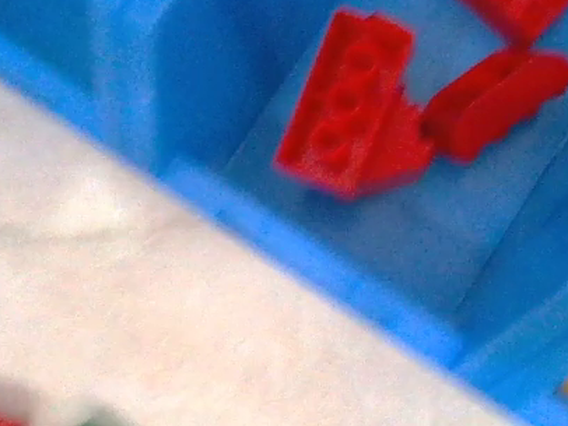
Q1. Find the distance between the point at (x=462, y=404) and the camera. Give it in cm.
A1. 23.5 centimeters

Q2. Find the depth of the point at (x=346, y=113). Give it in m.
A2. 0.208 meters

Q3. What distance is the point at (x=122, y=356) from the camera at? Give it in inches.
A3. 10.1 inches

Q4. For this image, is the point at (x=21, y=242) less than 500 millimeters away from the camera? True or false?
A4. true

